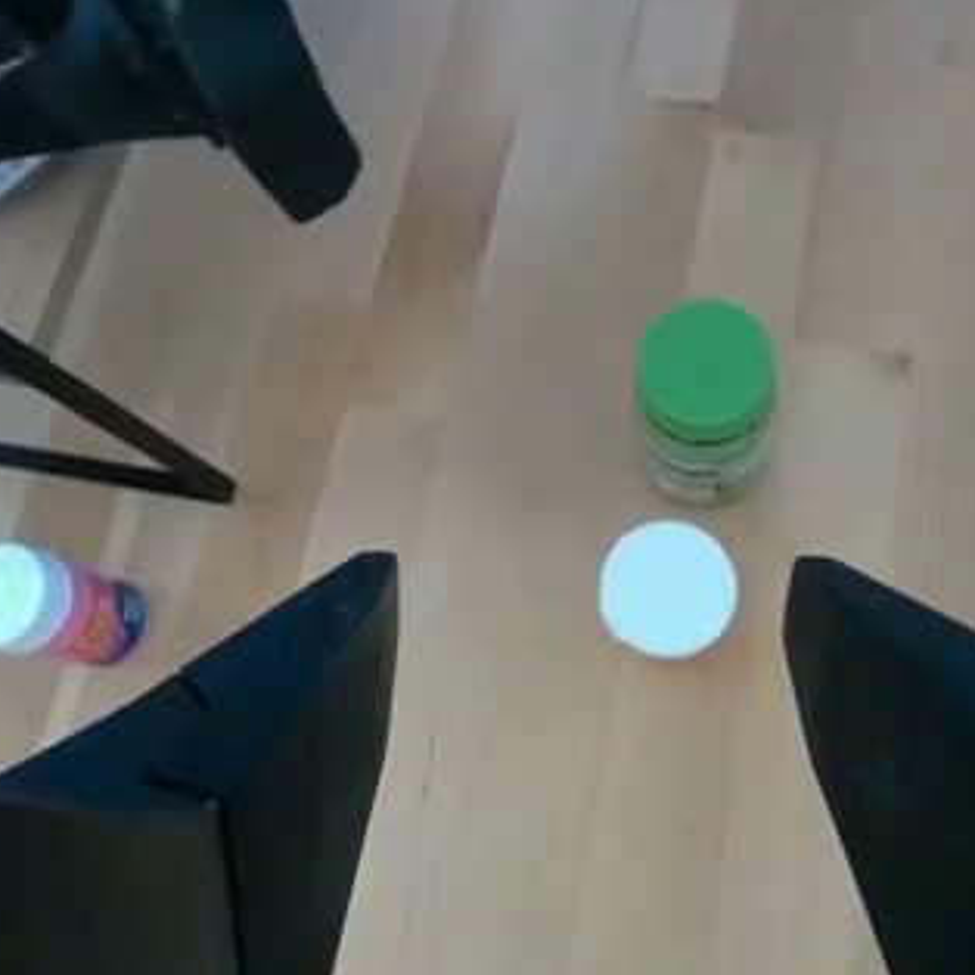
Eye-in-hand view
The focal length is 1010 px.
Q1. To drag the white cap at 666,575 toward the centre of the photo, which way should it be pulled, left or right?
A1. Left.

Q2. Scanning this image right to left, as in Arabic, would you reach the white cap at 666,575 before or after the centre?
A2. Before.

